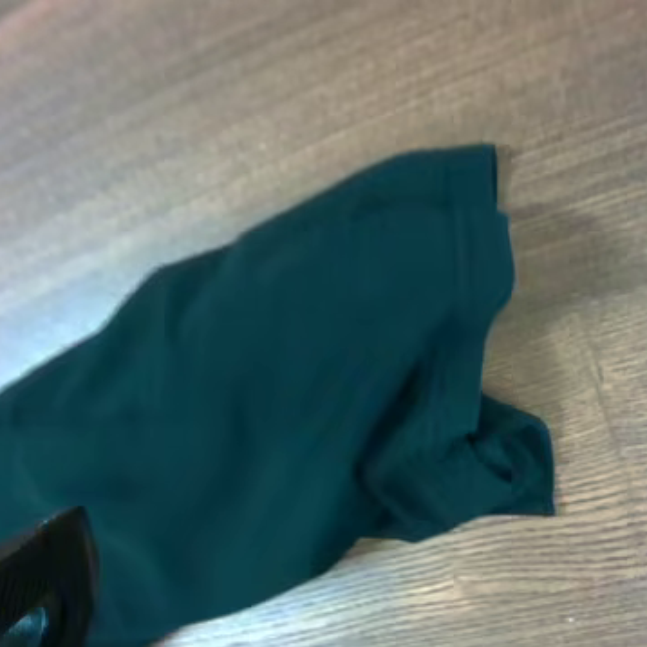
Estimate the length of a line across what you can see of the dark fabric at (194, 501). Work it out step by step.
Actual size ≈ 15.2 cm
Endpoints: (129, 299), (230, 612)
Size in pixels = sqrt((230 - 129)^2 + (612 - 299)^2) = 329 px
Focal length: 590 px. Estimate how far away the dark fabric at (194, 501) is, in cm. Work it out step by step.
Depth = focal length * actual size / size in pixels = 590 * 15.2 / 329 = 27.3 cm
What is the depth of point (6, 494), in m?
0.295
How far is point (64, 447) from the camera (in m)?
0.283
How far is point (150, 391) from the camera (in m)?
0.270
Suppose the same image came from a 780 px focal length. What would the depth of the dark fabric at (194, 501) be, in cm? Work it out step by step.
Depth = focal length * actual size / size in pixels = 780 * 15.2 / 329 = 36.0 cm
